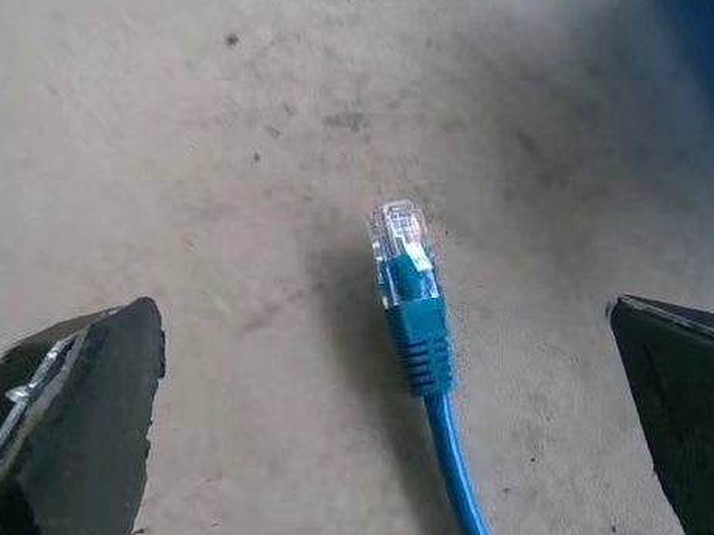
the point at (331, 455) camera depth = 13.2 cm
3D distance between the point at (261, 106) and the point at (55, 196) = 5.4 cm
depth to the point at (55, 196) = 13.8 cm
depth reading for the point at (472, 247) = 14.9 cm
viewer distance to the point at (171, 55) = 15.1 cm
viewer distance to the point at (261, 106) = 15.1 cm
